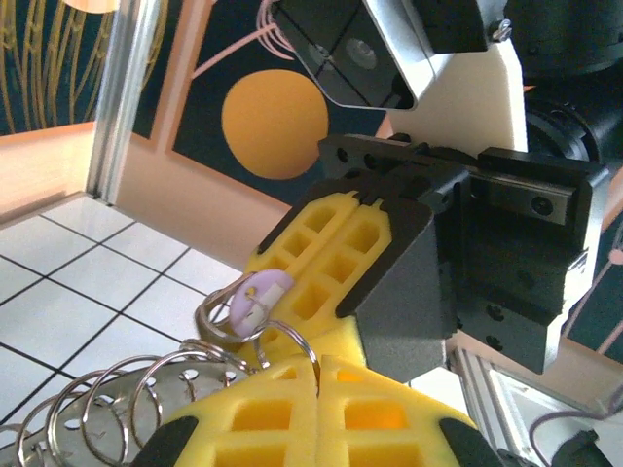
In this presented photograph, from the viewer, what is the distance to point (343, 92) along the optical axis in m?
0.12

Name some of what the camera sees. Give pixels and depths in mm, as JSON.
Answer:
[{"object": "key", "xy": [258, 296], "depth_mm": 110}]

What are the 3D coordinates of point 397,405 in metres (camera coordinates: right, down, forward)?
(0.016, 0.031, 0.070)

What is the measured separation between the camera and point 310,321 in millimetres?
103

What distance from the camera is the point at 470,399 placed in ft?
2.00

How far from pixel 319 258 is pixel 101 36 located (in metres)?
0.61

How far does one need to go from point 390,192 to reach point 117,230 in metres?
0.58

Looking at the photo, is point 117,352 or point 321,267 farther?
point 117,352

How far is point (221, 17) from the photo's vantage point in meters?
0.58

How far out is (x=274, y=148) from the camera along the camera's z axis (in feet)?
2.11

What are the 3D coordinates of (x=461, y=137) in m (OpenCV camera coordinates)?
(0.051, -0.033, 0.130)

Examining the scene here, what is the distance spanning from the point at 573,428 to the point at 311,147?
661mm

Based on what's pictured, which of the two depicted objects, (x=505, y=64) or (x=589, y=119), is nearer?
(x=505, y=64)

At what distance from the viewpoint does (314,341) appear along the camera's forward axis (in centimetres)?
9.9

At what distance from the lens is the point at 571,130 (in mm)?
149

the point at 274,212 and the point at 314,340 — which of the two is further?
the point at 274,212

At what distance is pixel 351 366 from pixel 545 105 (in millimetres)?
140

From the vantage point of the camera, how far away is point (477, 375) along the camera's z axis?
26.49 inches
